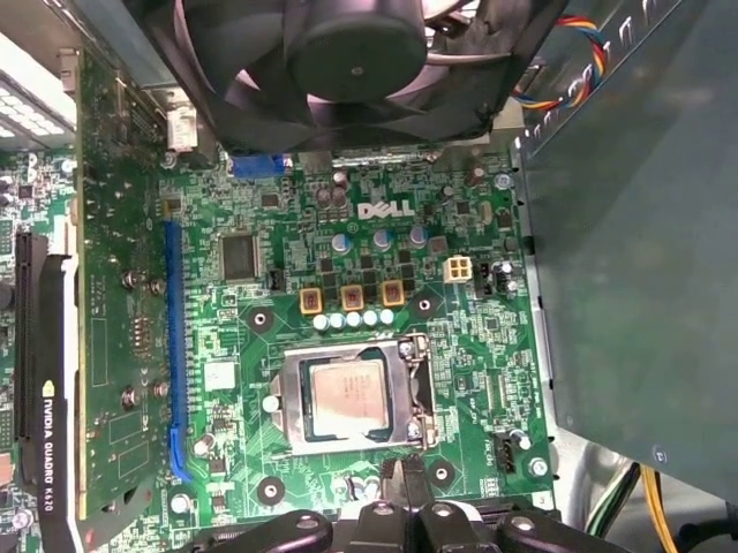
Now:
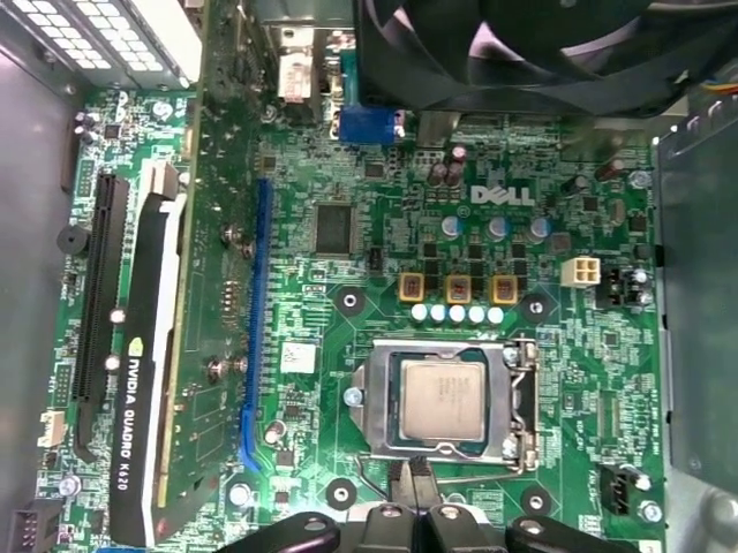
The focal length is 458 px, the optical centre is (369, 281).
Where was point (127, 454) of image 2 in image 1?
[50, 480]
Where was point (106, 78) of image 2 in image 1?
[13, 144]
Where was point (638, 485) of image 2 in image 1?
[521, 446]
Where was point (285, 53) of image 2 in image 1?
[172, 109]
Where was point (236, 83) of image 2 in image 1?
[123, 146]
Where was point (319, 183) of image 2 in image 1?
[222, 218]
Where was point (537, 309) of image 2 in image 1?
[426, 306]
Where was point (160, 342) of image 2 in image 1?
[69, 382]
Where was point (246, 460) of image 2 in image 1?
[177, 472]
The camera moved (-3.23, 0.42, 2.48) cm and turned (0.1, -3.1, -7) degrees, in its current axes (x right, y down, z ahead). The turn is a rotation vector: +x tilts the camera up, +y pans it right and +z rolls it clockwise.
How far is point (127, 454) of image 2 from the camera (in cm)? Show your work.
Match in image 1: (50, 480)
Lens distortion: small
Without the rotation = (50, 480) rotated by (-0.1, 3.1, 7) degrees = (64, 436)
Disparity in x = 64 - 127 = -63 px
Pixels from centre = 64 - 369 = -305 px
Depth = (focal length * move right - pixels from centre * move ahead) / disparity = (458 * (-3.23) - (-305) * 2.48) / (-63) = (-1479.34 - (-756.4)) / (-63) = -722.94 / (-63) = 11.5 cm
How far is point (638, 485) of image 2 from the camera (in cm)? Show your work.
Match in image 1: (521, 446)
Lens distortion: small
Without the rotation = (521, 446) rotated by (-0.1, 3.1, 7) degrees = (527, 469)
Disparity in x = 527 - 638 = -111 px
Pixels from centre = 527 - 369 = 158 px
Depth = (focal length * move right - pixels from centre * move ahead) / disparity = (458 * (-3.23) - 158 * 2.48) / (-111) = (-1479.34 - 391.84) / (-111) = -1871.18 / (-111) = 16.9 cm
